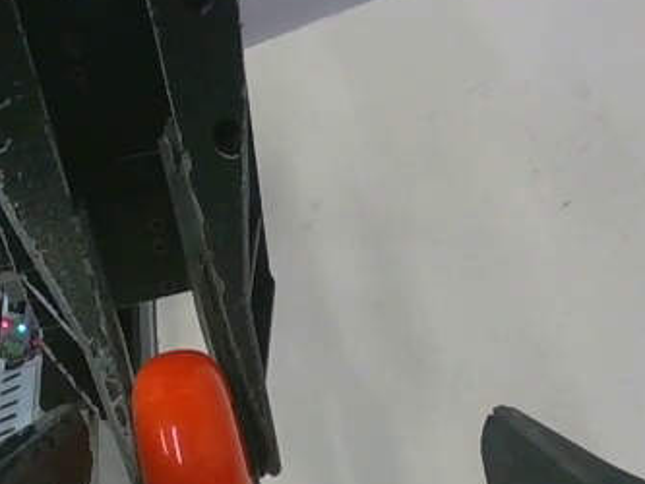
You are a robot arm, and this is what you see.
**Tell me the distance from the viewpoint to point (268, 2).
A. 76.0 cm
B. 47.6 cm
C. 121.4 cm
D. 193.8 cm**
A

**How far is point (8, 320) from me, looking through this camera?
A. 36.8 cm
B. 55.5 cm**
B

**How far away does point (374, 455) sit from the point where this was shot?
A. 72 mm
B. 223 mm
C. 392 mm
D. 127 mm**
C

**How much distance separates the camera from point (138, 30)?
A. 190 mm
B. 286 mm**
A

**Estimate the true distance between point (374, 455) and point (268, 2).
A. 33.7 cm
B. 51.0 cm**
B

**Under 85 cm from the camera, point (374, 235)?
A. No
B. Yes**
B

